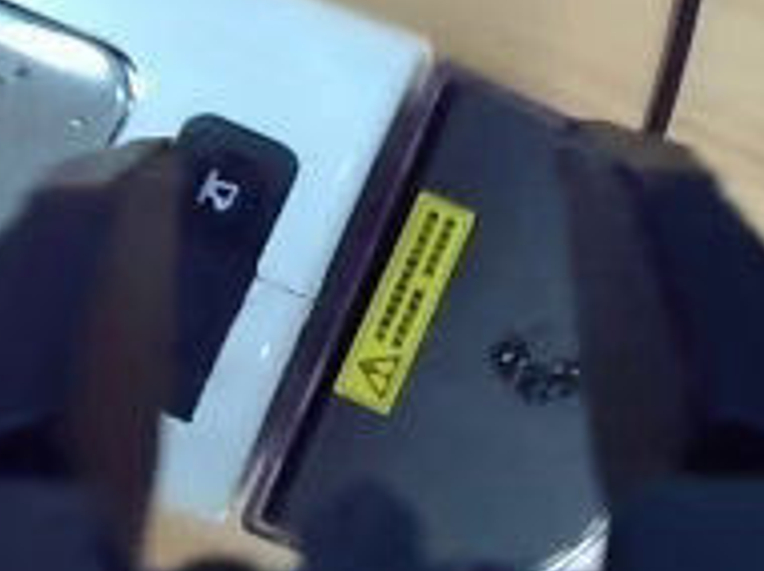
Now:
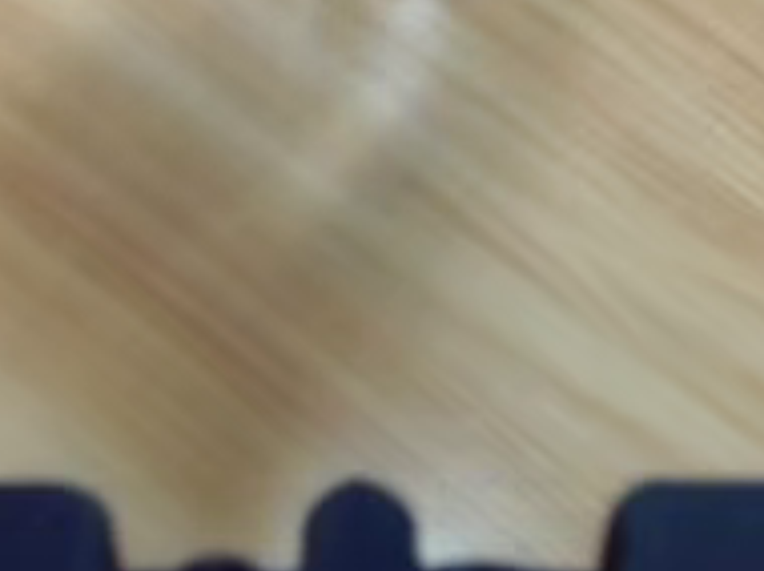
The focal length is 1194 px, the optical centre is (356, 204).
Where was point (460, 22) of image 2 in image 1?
hidden
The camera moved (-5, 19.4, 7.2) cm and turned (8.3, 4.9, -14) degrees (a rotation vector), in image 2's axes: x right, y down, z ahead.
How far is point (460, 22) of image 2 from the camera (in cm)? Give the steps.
In image 1: hidden, so can't triangulate
Depth by eye ~ 32.3 cm
